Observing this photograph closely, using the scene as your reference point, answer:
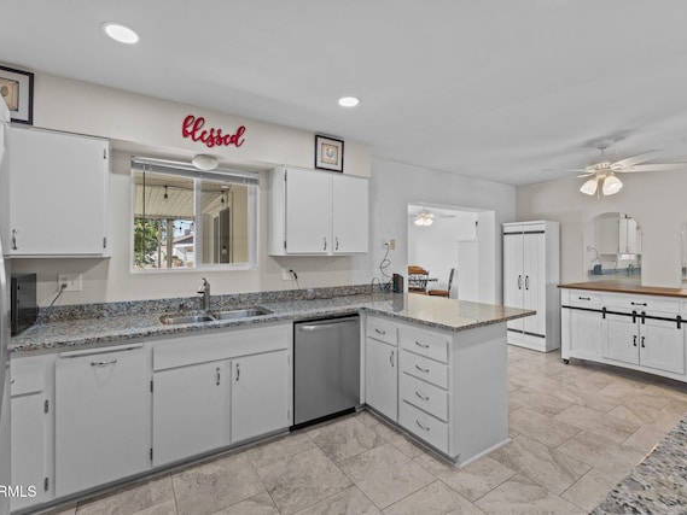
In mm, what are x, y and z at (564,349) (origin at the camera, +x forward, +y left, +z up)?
(4303, -2741, -1140)

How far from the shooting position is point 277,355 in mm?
2504

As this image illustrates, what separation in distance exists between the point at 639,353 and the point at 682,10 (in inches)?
137

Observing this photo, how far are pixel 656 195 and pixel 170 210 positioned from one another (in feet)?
17.5

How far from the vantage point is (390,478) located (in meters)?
2.11

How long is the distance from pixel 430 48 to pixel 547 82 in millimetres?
940

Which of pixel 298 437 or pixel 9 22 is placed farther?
pixel 298 437

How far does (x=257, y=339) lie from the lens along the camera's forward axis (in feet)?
7.94

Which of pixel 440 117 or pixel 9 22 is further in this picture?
pixel 440 117

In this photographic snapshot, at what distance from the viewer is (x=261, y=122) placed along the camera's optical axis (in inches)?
113

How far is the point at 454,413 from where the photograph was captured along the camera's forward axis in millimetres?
2216

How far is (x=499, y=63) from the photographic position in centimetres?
205

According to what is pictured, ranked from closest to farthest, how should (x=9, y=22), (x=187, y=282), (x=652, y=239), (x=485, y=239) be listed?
1. (x=9, y=22)
2. (x=187, y=282)
3. (x=652, y=239)
4. (x=485, y=239)

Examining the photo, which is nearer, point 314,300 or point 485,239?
point 314,300

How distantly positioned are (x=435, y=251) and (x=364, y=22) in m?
8.28

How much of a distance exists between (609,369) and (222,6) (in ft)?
16.8

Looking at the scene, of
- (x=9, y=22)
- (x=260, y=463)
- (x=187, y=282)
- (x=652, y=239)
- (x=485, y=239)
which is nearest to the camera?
(x=9, y=22)

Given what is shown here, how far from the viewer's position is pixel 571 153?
3.81m

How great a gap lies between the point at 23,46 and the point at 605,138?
14.7ft

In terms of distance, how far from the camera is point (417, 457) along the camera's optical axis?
2318 millimetres

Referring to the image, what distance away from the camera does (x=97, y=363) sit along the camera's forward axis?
188cm

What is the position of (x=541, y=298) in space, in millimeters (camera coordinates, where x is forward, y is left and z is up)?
(4747, -2714, -563)

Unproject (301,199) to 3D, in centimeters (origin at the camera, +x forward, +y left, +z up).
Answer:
(302, 38, 52)
